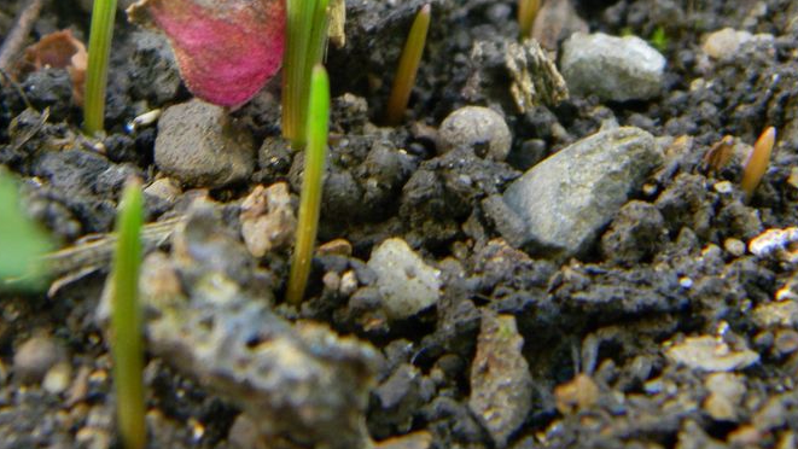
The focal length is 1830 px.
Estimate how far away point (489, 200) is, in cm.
19.2
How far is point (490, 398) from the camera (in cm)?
17.8
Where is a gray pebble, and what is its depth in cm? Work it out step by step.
Position in the image: (581, 188)
Edge pixels: (526, 232), (651, 135)
Size in pixels = √((651 - 526)² + (232 - 135)²) = 158 px
Actual size ≈ 1.7 cm
Depth = focal length · actual size / size in pixels = 1830 · 1.7 / 158 = 19.7 cm
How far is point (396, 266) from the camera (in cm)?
18.7
